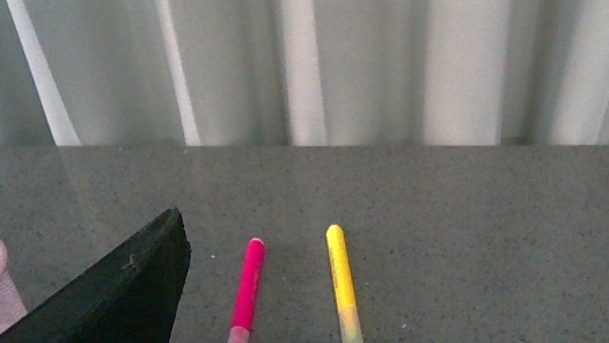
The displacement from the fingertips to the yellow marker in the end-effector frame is 0.016 m to the left, 0.284 m down and 0.217 m forward.
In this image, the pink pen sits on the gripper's left.
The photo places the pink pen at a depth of 0.428 m.
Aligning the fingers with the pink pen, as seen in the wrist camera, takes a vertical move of 0.285 m down.
